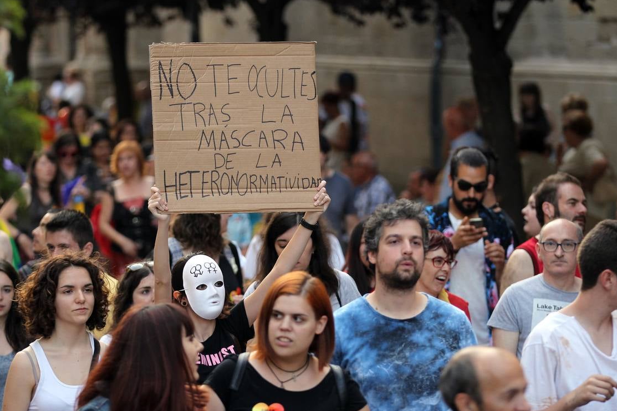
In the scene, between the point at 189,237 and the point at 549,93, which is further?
the point at 549,93

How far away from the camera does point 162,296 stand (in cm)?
892

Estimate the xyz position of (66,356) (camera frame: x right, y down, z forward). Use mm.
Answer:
(-1019, 639, 8639)

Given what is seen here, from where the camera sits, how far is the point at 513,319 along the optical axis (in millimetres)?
9693

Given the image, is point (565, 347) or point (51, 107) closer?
point (565, 347)

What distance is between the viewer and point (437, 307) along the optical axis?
812 cm

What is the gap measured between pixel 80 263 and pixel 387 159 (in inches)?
1067

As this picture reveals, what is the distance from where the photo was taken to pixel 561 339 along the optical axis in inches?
311

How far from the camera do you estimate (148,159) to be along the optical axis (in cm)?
2291

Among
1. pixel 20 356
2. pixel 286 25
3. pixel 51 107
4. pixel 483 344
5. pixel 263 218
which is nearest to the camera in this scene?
pixel 20 356

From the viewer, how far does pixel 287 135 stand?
9.58 m

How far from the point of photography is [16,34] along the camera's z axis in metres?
5.14

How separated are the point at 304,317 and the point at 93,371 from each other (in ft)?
2.71

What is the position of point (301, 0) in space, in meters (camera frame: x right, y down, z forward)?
(-0.14, -3.91, 38.96)

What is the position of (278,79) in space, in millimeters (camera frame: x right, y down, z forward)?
(-142, -588, 9554)

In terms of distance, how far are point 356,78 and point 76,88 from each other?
957 centimetres

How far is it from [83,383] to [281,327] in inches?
58.0

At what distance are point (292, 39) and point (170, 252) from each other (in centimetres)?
2764

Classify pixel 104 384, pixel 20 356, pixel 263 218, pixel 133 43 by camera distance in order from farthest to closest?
1. pixel 133 43
2. pixel 263 218
3. pixel 20 356
4. pixel 104 384

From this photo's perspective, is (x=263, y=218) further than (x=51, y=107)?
No

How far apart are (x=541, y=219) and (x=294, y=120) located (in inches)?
110

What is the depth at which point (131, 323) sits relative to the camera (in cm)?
697

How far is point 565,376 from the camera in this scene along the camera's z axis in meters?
7.83
